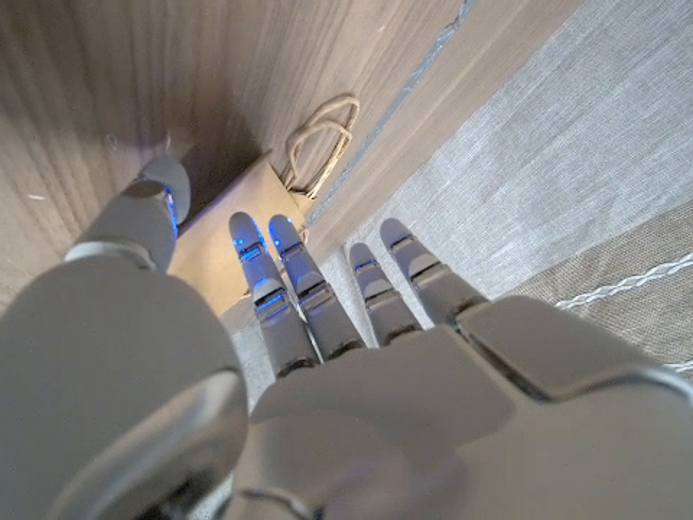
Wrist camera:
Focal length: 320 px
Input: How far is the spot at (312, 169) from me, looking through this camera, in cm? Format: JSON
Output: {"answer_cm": 26.8}
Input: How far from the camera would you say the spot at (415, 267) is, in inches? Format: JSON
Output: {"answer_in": 5.1}
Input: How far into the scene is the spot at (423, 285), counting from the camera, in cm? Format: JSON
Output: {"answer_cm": 11.9}
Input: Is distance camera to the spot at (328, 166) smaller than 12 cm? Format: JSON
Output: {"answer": false}
